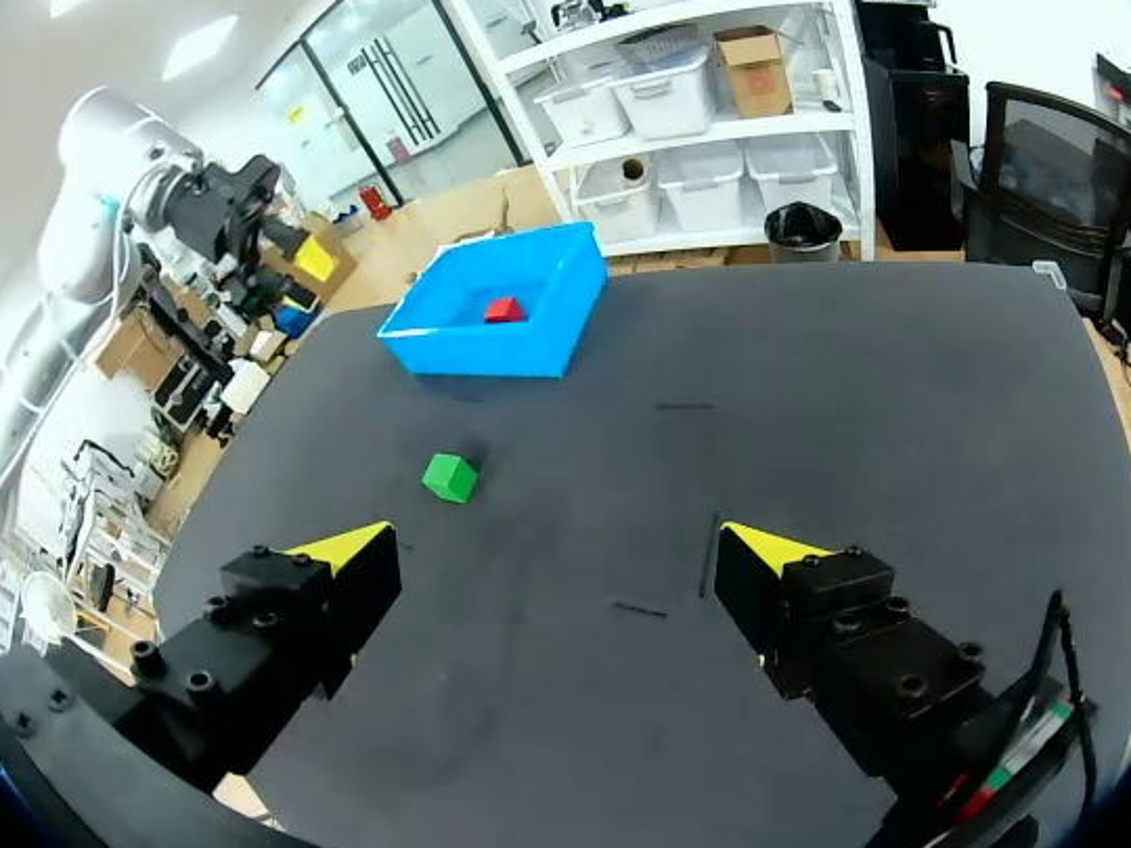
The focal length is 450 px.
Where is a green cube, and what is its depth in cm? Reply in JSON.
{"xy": [449, 480], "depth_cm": 34.4}
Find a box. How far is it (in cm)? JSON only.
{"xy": [436, 346], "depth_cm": 44.6}
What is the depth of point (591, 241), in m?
0.45
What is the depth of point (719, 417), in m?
0.32
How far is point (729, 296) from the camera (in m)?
0.41
